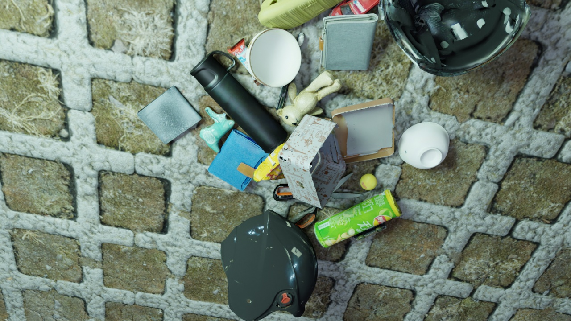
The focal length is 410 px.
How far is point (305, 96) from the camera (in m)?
0.845
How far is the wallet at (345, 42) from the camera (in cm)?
80.8
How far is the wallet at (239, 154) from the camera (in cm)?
98.0
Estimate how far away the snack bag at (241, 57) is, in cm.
85.8
